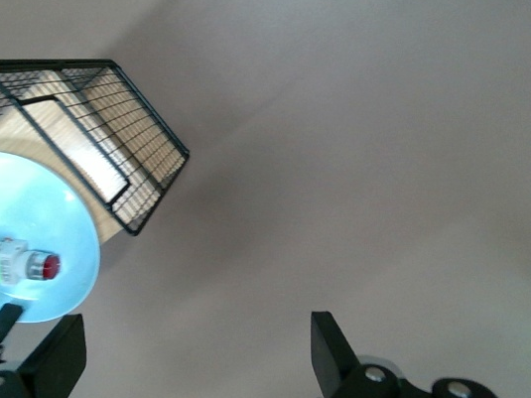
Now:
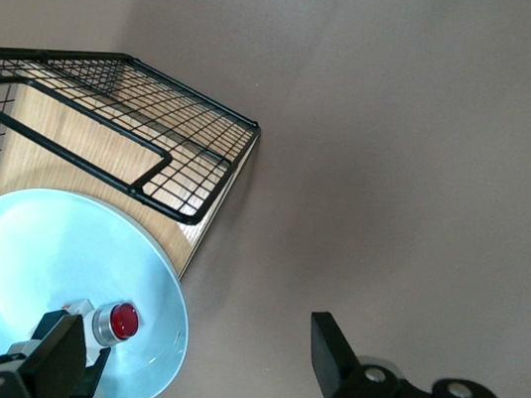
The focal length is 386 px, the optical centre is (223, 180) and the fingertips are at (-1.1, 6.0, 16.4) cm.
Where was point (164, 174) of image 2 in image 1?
[124, 196]
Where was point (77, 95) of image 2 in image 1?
[81, 114]
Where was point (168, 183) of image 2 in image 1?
[126, 203]
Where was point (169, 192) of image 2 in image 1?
[125, 210]
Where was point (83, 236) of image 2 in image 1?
[40, 199]
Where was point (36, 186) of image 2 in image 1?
[17, 151]
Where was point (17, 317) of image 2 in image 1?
out of view
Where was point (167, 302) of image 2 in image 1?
[83, 262]
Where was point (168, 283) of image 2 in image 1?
[90, 250]
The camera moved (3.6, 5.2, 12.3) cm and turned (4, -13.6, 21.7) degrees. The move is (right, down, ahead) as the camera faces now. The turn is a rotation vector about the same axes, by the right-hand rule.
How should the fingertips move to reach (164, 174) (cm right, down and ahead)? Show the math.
Same point in image 1: (124, 196)
Lens distortion: small
With the camera's turn undone = (124, 196) rotated by (-4, 13.6, -21.7) degrees = (233, 240)
Shift in x = 233 - 164 = 69 px
Pixels from centre = 233 - 223 = 10 px
Depth = (focal length * move right - pixels from centre * move ahead) / shift = (386 * 3.6 - 10 * 12.3) / 69 = (1389.6 - 123) / 69 = 1266.6 / 69 = 18.4 cm
Right of the camera = (x - centre x) * depth / focal length = (164 - 223) * 18.4 / 386 = -2.8 cm
Down from the camera = (y - centre y) * depth / focal length = (174 - 180) * 18.4 / 386 = -0.3 cm
Offset = (right, down, depth) - fingertips = (-2.8, -0.3, 18.4) - (-1.1, 6.0, 16.4) = (-1.7, -6.3, 2.0) cm
Between the fingers? no
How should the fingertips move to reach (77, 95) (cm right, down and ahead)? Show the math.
Same point in image 1: (81, 114)
Lens distortion: small
With the camera's turn undone = (81, 114) rotated by (-4, 13.6, -21.7) degrees = (169, 181)
Shift in x = 169 - 77 = 92 px
Pixels from centre = 169 - 223 = -54 px
Depth = (focal length * move right - pixels from centre * move ahead) / shift = (386 * 3.6 - (-54) * 12.3) / 92 = (1389.6 - (-664.2)) / 92 = 2053.8 / 92 = 22.3 cm
Right of the camera = (x - centre x) * depth / focal length = (77 - 223) * 22.3 / 386 = -8.4 cm
Down from the camera = (y - centre y) * depth / focal length = (95 - 180) * 22.3 / 386 = -4.9 cm
Offset = (right, down, depth) - fingertips = (-8.4, -4.9, 22.3) - (-1.1, 6.0, 16.4) = (-7.3, -10.9, 5.9) cm
Between the fingers? no
